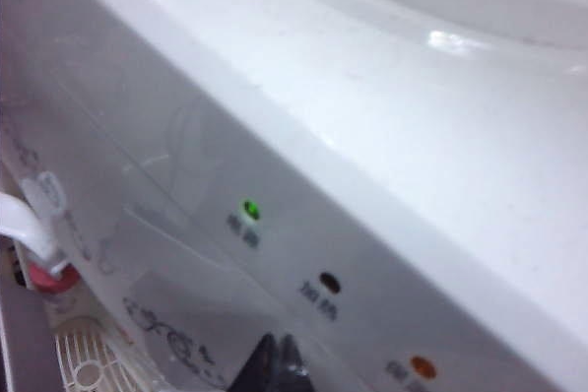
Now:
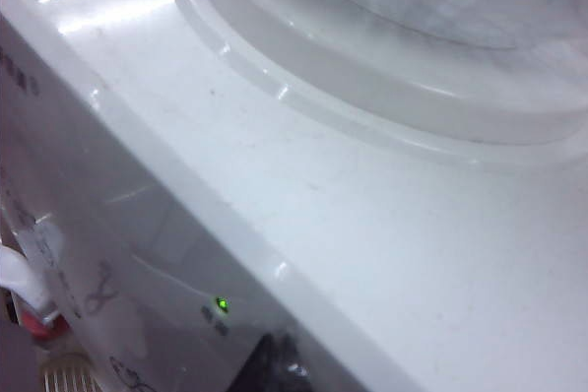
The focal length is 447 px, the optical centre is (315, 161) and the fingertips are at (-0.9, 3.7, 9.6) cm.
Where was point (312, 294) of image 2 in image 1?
[359, 179]
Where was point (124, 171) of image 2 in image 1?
[133, 63]
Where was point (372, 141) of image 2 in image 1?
[414, 36]
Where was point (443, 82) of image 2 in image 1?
out of view
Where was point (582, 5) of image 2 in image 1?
out of view
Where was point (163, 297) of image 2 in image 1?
[182, 216]
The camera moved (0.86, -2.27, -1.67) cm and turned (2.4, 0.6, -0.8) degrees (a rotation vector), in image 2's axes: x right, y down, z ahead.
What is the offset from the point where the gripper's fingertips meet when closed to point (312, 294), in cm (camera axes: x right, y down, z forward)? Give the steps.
Match in image 1: (359, 179)
Lens distortion: small
Corrected for the turn = (359, 179) rotated by (-2.4, -0.6, 0.8) degrees = (354, 198)
Shift in y = 198 - 294 = -96 px
Pixels from centre = 198 - 161 = 37 px
Depth = (focal length * move down - pixels from centre * move ahead) / shift = (447 * (-2.27) - 37 * (-1.67)) / (-96) = (-1014.69 - (-61.79)) / (-96) = -952.9 / (-96) = 9.9 cm
Right of the camera = (x - centre x) * depth / focal length = (312 - 315) * 9.9 / 447 = -0.1 cm
Down from the camera = (y - centre y) * depth / focal length = (294 - 161) * 9.9 / 447 = 2.9 cm
From the fingertips = (right, down, depth) - fingertips = (-0.1, 2.9, 9.9) - (-0.9, 3.7, 9.6) = (0.8, -0.8, 0.3) cm
Between the fingers? maybe
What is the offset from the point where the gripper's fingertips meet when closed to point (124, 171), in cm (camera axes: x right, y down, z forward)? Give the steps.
Match in image 1: (133, 63)
Lens distortion: small
Corrected for the turn = (133, 63) rotated by (-2.4, -0.6, 0.8) degrees = (130, 80)
Shift in y = 80 - 171 = -91 px
Pixels from centre = 80 - 161 = -81 px
Depth = (focal length * move down - pixels from centre * move ahead) / shift = (447 * (-2.27) - (-81) * (-1.67)) / (-91) = (-1014.69 - 135.27) / (-91) = -1149.96 / (-91) = 12.6 cm
Right of the camera = (x - centre x) * depth / focal length = (124 - 315) * 12.6 / 447 = -5.4 cm
Down from the camera = (y - centre y) * depth / focal length = (171 - 161) * 12.6 / 447 = 0.3 cm
From the fingertips = (right, down, depth) - fingertips = (-5.4, 0.3, 12.6) - (-0.9, 3.7, 9.6) = (-4.5, -3.4, 3.0) cm
Between the fingers? no
